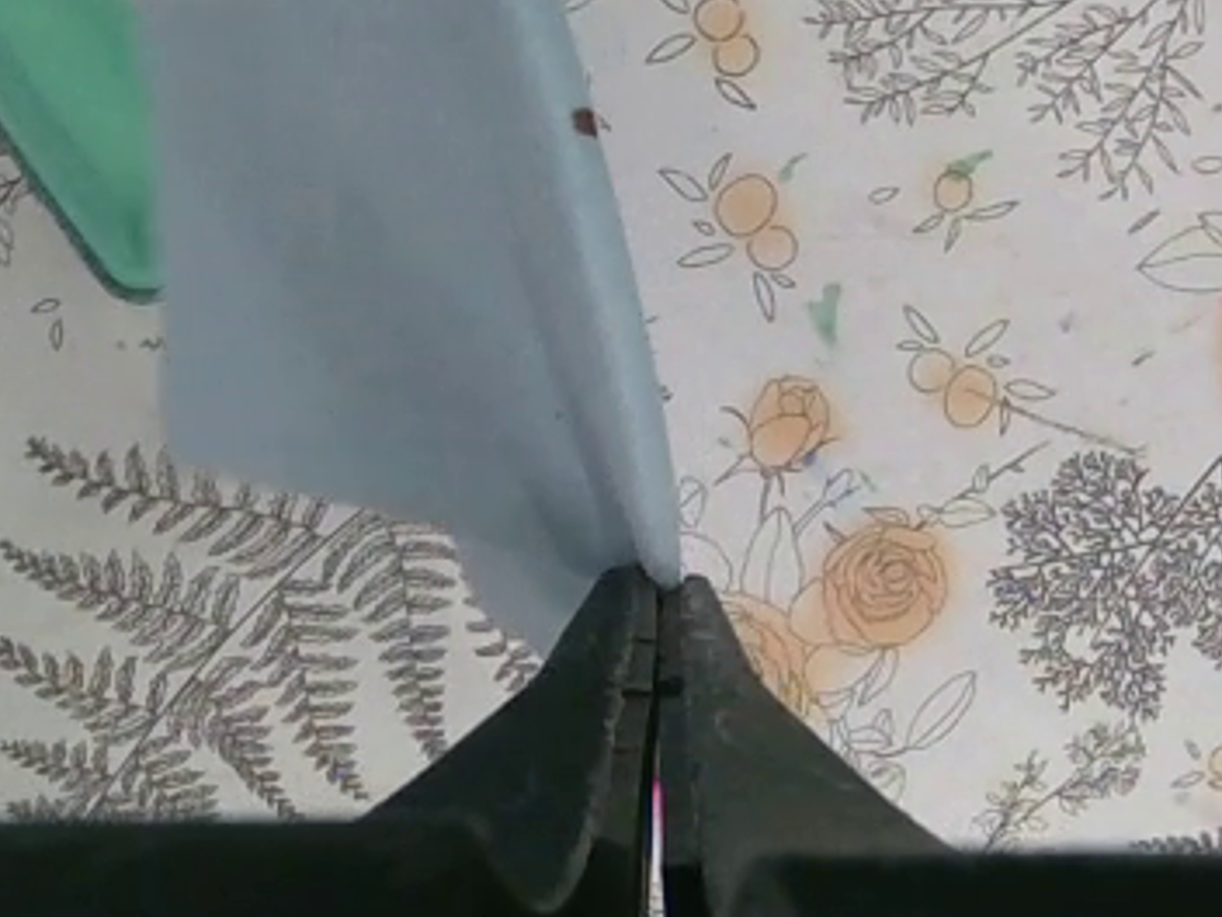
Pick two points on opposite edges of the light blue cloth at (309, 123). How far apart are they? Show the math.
Actual span ≈ 5.1 cm
Opposite edges: (158, 158), (578, 63)
Apparent span = √((578 - 158)² + (158 - 63)²) = 431 px
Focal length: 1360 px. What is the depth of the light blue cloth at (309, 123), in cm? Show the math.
Distance from the camera = focal length · actual span / apparent span = 1360 · 5.1 / 431 = 16.1 cm
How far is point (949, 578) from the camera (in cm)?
28.3
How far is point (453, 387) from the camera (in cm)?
16.1
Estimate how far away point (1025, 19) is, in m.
0.274
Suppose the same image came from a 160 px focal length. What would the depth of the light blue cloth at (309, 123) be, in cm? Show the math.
Distance from the camera = focal length · actual span / apparent span = 160 · 5.1 / 431 = 1.9 cm
